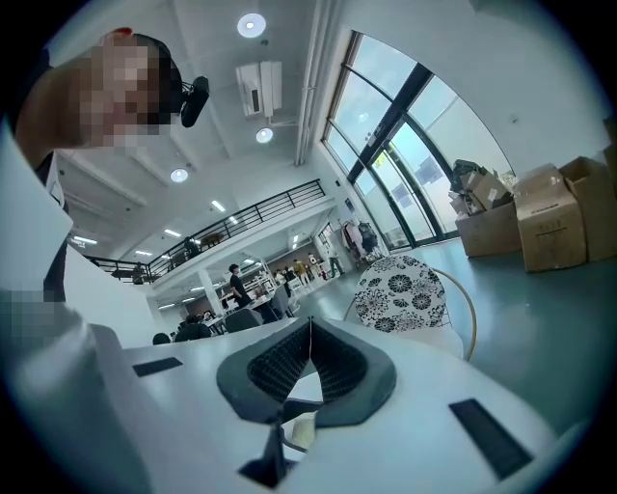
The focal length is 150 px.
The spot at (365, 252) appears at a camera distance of 156.0 in.
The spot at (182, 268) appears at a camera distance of 154.4 in.
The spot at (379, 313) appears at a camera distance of 23.2 in.
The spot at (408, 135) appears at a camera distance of 79.1 in.
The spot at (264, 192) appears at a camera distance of 201.3 in.
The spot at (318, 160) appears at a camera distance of 189.7 in.
